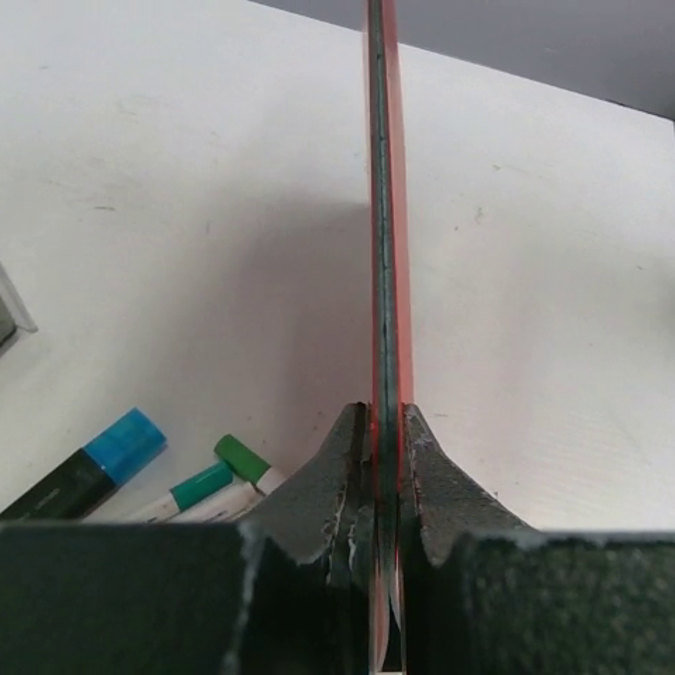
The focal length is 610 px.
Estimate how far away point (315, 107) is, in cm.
49.2
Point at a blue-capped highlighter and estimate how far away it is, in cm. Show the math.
Position in the image: (103, 464)
Edges: (65, 460), (100, 502)
Apparent size = √((100 - 65)² + (502 - 460)²) = 55 px
Physical size ≈ 2.6 cm
Depth = focal length × physical size / apparent size = 610 × 2.6 / 55 = 28.8 cm
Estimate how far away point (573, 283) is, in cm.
43.6
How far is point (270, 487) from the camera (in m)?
0.31
